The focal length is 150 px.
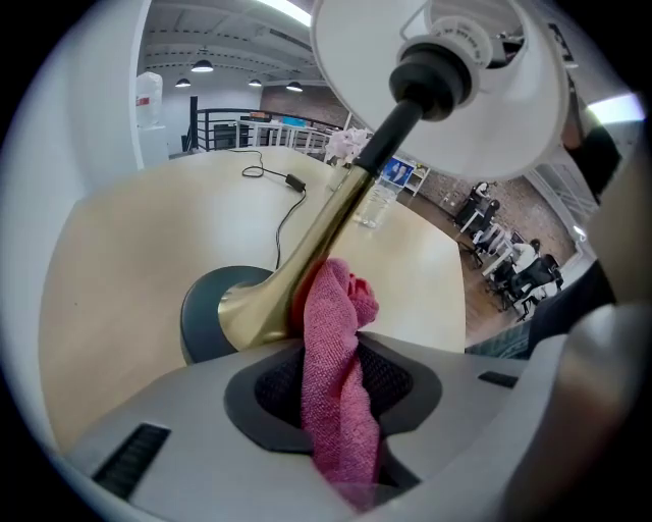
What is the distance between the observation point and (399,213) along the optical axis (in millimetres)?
489

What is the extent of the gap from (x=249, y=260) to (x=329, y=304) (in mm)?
164

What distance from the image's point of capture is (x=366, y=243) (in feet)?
1.029

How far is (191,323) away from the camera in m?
0.111

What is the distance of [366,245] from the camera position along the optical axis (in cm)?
30.9

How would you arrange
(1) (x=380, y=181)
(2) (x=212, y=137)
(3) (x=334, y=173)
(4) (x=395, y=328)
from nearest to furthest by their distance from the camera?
(4) (x=395, y=328) → (1) (x=380, y=181) → (3) (x=334, y=173) → (2) (x=212, y=137)

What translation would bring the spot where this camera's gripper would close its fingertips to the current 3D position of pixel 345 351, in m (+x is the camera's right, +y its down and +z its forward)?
(0.003, 0.003, -0.028)

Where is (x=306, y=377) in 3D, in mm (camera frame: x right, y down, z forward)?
(-13, 75, 80)

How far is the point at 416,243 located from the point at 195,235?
1.604ft

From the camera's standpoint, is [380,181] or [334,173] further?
[334,173]

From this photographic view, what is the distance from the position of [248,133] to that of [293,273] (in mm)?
4019

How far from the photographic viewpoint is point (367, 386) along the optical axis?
7.8 centimetres

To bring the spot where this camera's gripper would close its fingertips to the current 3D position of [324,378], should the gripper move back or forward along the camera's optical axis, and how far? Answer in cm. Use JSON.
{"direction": "back", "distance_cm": 3.3}

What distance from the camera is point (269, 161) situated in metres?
0.514

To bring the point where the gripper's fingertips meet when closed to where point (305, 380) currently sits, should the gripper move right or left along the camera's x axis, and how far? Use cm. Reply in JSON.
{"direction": "left", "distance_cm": 2.2}

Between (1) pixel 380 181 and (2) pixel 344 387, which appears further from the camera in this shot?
(1) pixel 380 181

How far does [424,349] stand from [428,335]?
0.592 feet

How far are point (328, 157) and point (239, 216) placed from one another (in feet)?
0.961

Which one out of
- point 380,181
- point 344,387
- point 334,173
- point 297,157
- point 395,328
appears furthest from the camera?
point 297,157

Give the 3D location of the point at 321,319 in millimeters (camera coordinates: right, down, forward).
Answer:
(-4, 38, 88)

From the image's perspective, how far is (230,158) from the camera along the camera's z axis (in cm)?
46.5

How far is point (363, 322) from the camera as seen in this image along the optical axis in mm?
107

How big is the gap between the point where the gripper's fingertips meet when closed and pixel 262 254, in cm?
16.5

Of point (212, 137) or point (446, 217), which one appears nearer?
point (212, 137)

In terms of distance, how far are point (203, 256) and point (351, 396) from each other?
0.790ft

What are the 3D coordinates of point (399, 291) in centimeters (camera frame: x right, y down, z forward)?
(12.4, 6.0, 24.7)

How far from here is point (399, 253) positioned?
0.325 meters
